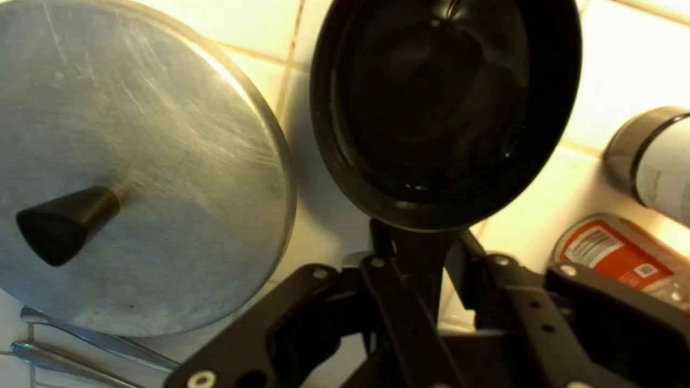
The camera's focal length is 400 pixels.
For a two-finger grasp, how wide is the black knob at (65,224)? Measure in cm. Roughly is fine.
2 cm
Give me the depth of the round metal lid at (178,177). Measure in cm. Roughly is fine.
16 cm
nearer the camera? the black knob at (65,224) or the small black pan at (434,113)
the black knob
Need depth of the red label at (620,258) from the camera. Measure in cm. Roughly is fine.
17 cm
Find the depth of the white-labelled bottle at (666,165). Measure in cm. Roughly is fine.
15 cm
